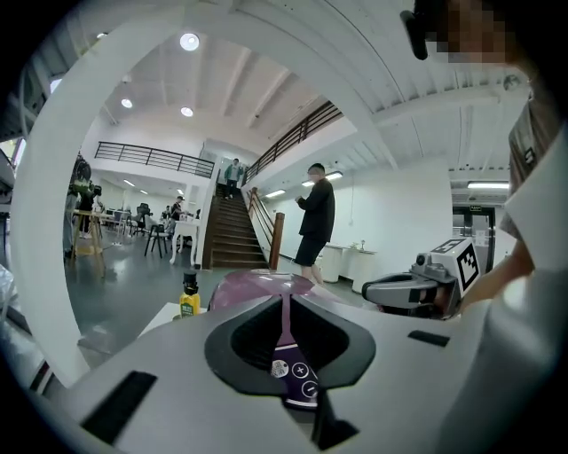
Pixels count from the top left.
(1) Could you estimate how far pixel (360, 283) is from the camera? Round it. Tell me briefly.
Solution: It's about 2.0 metres away.
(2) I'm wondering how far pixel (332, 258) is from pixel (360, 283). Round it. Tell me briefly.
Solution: Close to 0.7 metres.
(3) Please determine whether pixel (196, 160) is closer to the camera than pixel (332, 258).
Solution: No.
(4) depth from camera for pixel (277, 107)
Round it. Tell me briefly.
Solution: Looks like 4.7 metres.
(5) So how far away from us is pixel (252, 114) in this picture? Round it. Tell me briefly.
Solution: Maybe 5.2 metres.
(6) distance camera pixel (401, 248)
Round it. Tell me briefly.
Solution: I'd estimate 1.9 metres.
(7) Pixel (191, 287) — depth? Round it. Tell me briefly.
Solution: 0.3 metres from the camera.
